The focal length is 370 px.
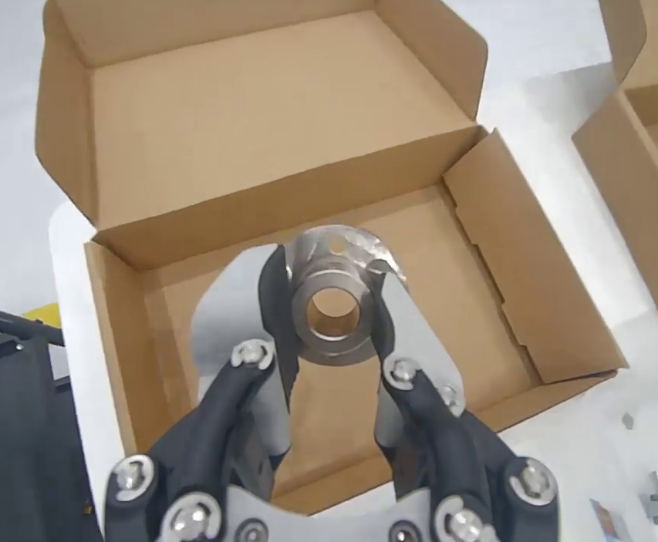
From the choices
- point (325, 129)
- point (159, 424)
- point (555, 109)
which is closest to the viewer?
point (159, 424)

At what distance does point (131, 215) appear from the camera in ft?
0.815

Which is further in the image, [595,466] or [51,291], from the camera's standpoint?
[51,291]

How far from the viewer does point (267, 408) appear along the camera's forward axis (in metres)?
0.094

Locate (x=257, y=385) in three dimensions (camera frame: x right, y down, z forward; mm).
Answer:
(-18, 28, 90)

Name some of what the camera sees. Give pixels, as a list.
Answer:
- flanged bushing (328, 314)

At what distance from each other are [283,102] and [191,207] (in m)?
0.131

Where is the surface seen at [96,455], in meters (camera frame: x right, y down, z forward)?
(-0.174, 0.138, 0.257)

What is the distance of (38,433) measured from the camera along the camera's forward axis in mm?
418

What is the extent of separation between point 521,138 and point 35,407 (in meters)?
0.647

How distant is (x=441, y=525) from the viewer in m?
0.060

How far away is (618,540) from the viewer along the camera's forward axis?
27.4 cm

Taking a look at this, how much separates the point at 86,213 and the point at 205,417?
0.216m

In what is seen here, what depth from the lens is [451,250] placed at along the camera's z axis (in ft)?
1.116

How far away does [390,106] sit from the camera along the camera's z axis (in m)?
0.315

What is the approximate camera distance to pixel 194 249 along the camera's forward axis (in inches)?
11.82

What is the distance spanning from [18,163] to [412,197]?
3.444 ft

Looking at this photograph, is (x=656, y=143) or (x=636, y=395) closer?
(x=636, y=395)
